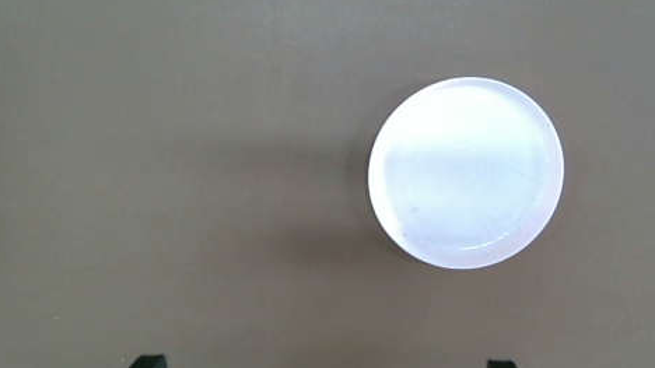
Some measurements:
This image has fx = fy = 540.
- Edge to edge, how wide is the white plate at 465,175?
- 185 mm.
